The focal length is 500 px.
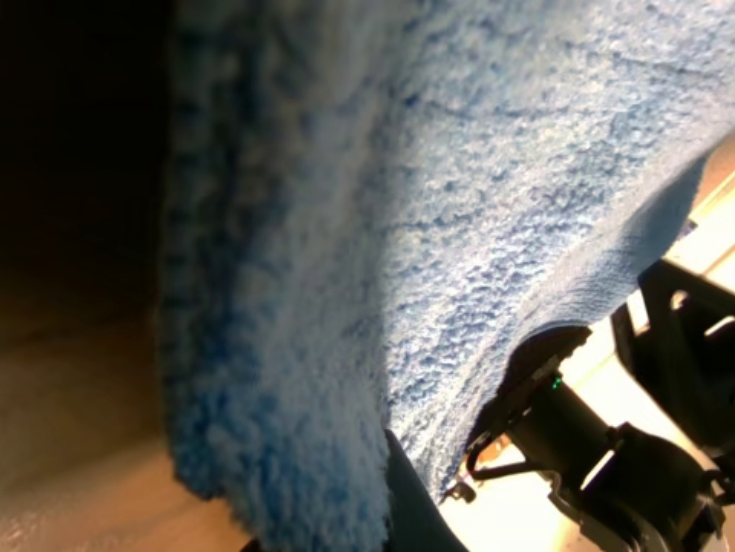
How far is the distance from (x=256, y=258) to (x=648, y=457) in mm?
382

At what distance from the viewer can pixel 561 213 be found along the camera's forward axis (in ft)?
0.484

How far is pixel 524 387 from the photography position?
1.254 feet

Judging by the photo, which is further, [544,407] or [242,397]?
[544,407]

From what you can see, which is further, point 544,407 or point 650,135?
point 544,407

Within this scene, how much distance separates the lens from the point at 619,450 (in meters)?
0.368

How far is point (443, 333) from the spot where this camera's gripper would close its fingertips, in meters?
0.044

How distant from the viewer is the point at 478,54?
82mm

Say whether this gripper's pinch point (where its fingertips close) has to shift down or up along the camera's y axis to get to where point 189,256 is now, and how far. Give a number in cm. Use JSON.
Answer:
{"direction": "up", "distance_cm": 3.6}

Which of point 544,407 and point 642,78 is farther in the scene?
point 544,407

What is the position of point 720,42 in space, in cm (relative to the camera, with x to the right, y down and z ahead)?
(10.7, -7.1, 15.2)

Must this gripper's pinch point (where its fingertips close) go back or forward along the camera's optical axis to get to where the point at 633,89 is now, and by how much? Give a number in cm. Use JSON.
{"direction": "forward", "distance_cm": 3.8}

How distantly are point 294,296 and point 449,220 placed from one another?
4.5cm

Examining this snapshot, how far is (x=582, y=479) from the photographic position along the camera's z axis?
36.8 cm

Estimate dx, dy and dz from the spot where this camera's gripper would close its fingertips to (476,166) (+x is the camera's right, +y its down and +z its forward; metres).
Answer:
(0.026, -0.056, 0.006)

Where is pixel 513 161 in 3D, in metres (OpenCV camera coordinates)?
(0.032, -0.025, 0.111)

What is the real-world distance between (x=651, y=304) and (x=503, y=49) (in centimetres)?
18.1

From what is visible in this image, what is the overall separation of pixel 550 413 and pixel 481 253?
30.7 cm

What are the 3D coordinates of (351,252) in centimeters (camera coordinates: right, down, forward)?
(-0.3, -0.4, 8.3)

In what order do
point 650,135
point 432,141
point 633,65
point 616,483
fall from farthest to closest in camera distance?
point 616,483 → point 650,135 → point 633,65 → point 432,141

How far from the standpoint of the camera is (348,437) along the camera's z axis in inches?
3.20

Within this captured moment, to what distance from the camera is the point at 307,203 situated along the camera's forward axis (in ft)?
0.223

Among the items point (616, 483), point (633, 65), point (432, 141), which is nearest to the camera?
point (432, 141)

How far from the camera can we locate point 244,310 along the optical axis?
0.222 feet

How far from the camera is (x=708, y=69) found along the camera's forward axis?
160mm

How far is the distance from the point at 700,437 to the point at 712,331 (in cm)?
4.7

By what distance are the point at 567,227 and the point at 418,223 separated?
78mm
